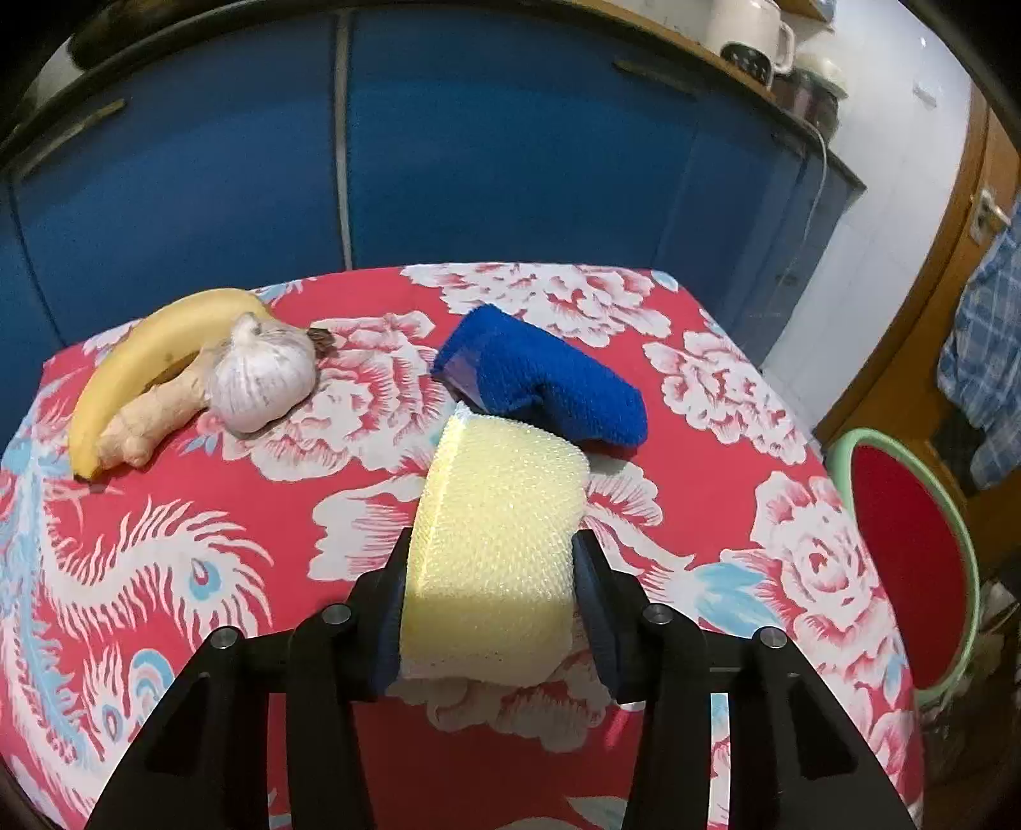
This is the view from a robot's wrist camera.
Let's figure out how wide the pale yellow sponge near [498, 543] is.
About 0.046 m.

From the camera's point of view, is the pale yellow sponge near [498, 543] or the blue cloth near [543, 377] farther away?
The blue cloth.

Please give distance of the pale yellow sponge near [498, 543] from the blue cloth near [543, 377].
About 0.055 m.

